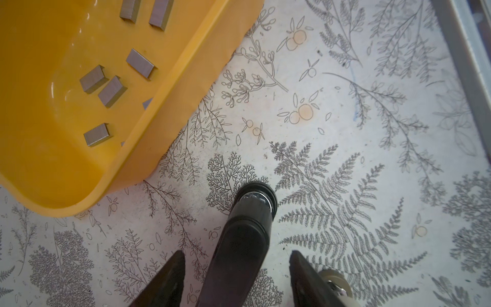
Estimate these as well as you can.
Would you say the yellow tray at x=60, y=36 is less than 40 centimetres from the gripper's fingertips? -> yes
